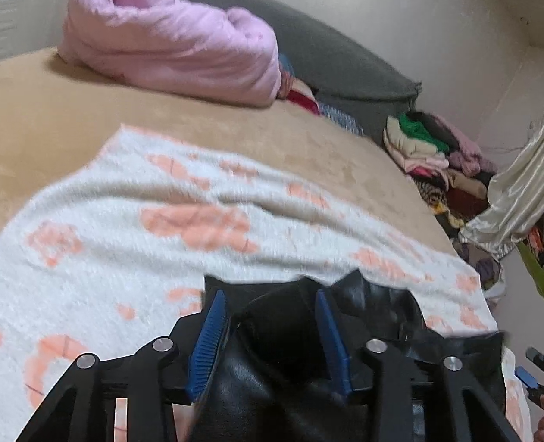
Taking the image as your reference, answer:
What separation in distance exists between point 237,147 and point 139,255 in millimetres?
378

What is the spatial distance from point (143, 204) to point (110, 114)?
0.301 meters

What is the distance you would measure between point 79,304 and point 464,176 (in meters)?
1.965

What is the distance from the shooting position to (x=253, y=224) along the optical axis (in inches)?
13.80

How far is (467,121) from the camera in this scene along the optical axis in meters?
1.831

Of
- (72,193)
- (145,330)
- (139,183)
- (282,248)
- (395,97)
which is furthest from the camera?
(395,97)

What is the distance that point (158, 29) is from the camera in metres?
0.498

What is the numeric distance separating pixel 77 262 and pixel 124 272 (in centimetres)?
4.9

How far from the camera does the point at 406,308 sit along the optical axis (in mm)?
348

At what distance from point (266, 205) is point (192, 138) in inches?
9.18

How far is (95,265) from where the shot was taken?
0.201 metres

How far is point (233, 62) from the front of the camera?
2.183 ft

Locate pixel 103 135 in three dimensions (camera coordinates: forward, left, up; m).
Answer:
(0.365, 0.287, 0.149)

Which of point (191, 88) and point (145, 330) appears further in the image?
point (191, 88)

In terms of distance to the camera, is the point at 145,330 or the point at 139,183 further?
the point at 139,183

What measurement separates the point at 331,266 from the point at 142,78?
2.250 ft

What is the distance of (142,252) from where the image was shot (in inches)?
9.49

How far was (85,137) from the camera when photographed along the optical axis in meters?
0.340

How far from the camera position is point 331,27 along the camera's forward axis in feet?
4.977

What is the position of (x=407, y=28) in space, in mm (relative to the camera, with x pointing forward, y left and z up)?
(1468, -1087, 1559)

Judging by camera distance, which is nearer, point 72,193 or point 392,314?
point 72,193

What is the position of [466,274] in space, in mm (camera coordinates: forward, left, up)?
(658, -624, -164)

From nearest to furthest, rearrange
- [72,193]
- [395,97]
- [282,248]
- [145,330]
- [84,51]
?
[145,330], [72,193], [282,248], [84,51], [395,97]
